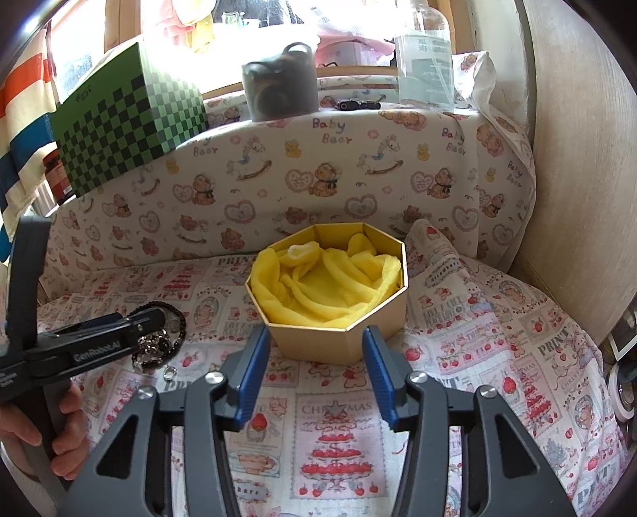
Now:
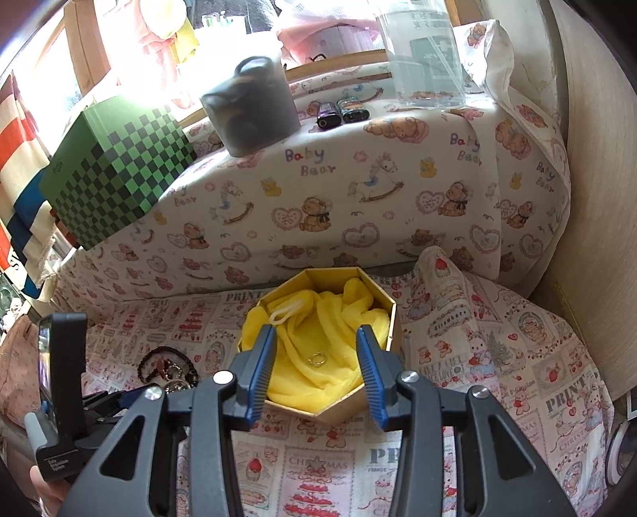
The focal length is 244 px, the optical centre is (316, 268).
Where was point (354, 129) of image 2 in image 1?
[371, 112]
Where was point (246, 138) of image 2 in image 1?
[275, 107]
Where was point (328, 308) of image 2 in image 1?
[334, 258]
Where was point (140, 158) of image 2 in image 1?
[170, 105]
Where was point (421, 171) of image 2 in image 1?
[418, 154]
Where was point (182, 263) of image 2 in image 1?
[179, 221]
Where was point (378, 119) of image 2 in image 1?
[389, 110]
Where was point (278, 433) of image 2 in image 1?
[286, 380]
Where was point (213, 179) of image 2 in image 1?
[241, 133]
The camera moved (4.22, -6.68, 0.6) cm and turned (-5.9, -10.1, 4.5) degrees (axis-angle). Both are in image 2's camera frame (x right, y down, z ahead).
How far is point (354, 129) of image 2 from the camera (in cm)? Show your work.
Same point in image 1: (371, 112)
Lens distortion: too large to triangulate
Depth ≈ 16.0 cm
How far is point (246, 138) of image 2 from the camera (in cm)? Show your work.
Same point in image 1: (275, 107)
Lens distortion: too large to triangulate
Depth ≈ 18.5 cm
